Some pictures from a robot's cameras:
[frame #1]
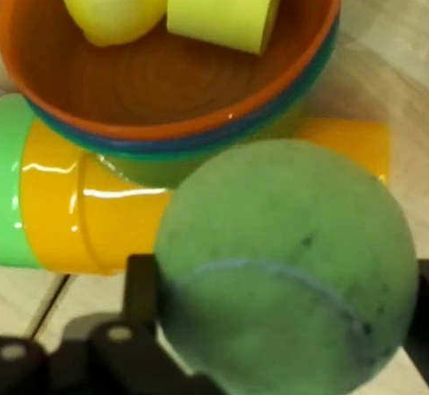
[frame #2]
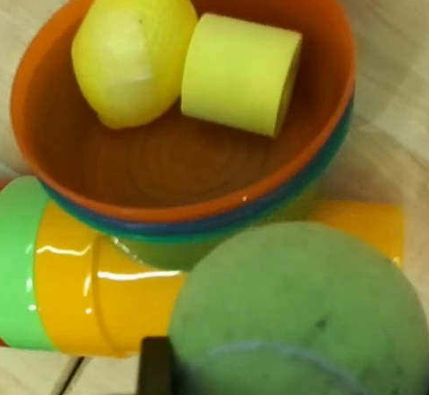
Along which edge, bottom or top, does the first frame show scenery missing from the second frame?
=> bottom
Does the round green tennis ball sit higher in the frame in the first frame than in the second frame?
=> yes
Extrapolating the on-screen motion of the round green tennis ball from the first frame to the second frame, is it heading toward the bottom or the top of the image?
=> the bottom
